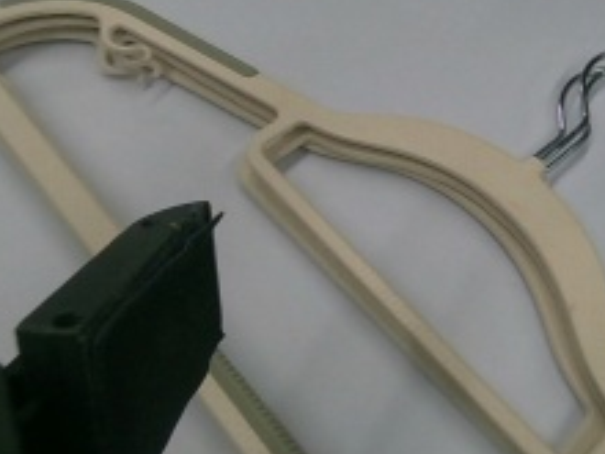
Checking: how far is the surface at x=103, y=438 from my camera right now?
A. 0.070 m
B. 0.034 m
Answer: A
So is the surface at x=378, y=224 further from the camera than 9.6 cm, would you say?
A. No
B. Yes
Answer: B
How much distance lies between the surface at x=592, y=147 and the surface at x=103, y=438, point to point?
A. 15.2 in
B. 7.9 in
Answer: B
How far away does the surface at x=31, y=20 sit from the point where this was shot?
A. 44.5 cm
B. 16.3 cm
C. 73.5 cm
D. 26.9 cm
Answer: D
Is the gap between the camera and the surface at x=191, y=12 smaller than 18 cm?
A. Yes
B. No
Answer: B
